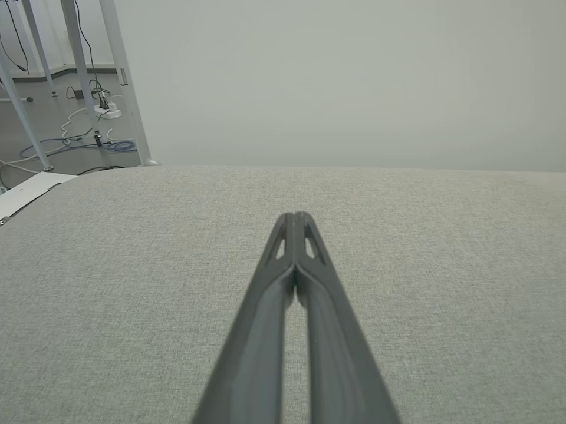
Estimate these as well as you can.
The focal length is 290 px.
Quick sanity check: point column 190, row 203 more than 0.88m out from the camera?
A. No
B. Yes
A
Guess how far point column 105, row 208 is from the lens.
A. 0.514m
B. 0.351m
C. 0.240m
B
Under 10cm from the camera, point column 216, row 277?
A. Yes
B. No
B
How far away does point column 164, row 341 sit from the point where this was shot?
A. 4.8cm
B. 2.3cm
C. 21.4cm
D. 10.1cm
C
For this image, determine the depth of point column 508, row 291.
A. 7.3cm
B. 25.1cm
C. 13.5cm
B
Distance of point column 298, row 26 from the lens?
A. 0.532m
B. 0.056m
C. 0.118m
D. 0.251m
A
